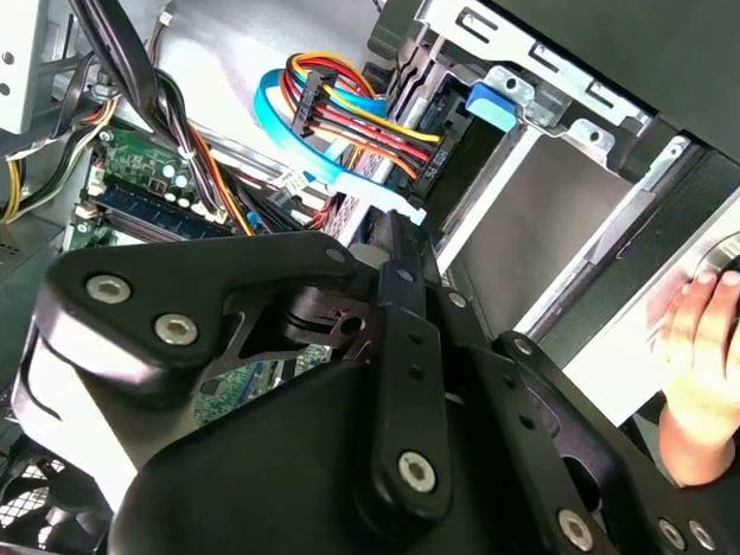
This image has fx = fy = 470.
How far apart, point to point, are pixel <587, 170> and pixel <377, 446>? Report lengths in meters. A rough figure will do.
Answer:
0.20 metres
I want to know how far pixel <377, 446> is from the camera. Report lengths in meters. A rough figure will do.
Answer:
0.07 metres
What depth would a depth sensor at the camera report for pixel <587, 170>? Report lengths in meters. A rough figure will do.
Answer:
0.22 metres
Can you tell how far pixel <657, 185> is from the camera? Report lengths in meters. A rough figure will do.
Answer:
0.16 metres
